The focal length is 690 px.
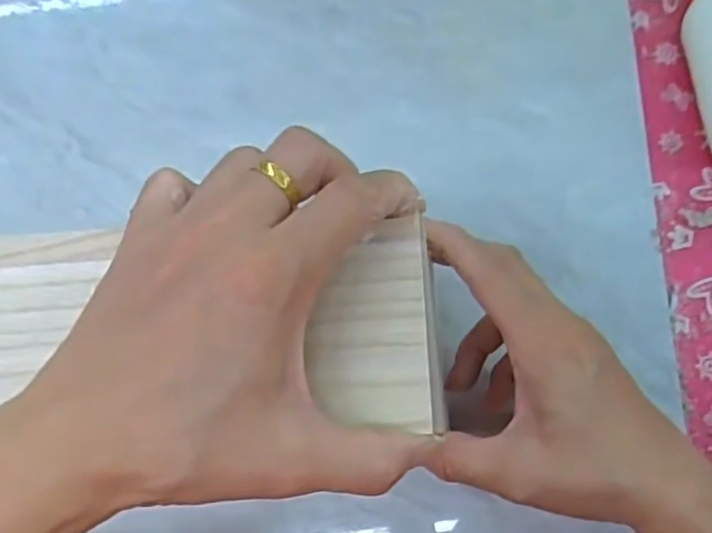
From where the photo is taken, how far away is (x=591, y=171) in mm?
393

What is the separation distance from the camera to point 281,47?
0.445 m

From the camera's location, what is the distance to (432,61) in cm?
42.3

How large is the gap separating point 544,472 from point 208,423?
5.41 inches

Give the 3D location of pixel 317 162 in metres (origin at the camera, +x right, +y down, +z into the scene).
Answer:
(-0.012, -0.036, 0.251)

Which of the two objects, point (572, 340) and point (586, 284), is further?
point (586, 284)

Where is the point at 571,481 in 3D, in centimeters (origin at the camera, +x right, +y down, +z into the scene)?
(8.7, 8.7, 26.3)

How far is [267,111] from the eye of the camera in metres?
0.438

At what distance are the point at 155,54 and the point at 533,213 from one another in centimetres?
25.2

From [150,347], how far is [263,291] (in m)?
0.037

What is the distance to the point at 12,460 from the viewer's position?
212mm

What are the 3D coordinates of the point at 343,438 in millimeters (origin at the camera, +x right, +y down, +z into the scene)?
(-3, 58, 230)

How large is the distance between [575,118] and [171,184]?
239 mm

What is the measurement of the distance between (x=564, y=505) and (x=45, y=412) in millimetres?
189

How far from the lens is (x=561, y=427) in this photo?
10.61 inches

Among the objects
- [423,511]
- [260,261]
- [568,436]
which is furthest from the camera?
[423,511]

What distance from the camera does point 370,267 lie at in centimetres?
26.9

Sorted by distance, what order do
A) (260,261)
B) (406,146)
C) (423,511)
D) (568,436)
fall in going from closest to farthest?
(260,261), (568,436), (423,511), (406,146)

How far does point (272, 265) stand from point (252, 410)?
0.046 metres

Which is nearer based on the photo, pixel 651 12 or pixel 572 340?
pixel 572 340

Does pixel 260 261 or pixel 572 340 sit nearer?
pixel 260 261

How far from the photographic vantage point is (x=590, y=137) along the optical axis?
1.300 feet

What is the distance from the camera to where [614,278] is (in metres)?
0.374
